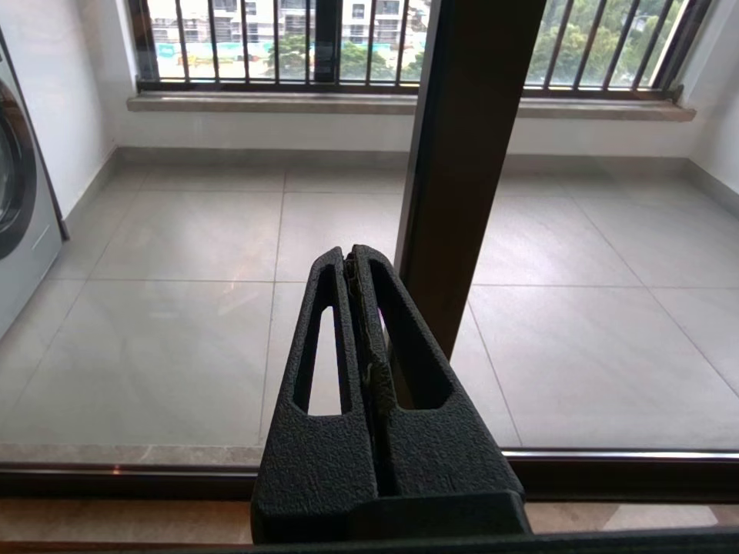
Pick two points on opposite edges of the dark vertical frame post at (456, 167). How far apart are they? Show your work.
Actual size ≈ 10.3 cm
Edge pixels: (410, 155), (498, 178)
Size in pixels = √((498 - 410)² + (178 - 155)²) = 91 px
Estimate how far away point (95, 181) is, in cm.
194.1
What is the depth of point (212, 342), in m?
1.36
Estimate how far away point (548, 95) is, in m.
2.09
